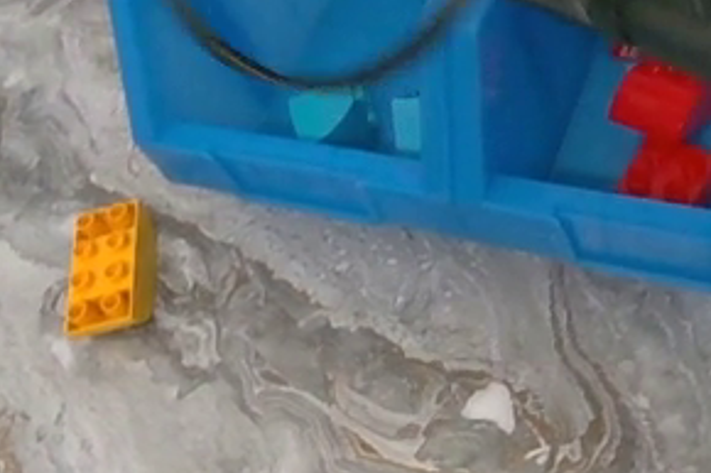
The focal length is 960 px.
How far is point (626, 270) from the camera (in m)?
0.358
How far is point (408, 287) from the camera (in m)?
0.405
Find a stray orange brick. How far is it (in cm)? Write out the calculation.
Location: (111, 290)
Edge pixels: (72, 268), (155, 268)
Size in pixels = 155 - 72 = 83 px
Actual size ≈ 3.7 cm
Depth = focal length · actual size / size in pixels = 960 · 3.7 / 83 = 42.8 cm
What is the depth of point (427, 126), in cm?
34.6
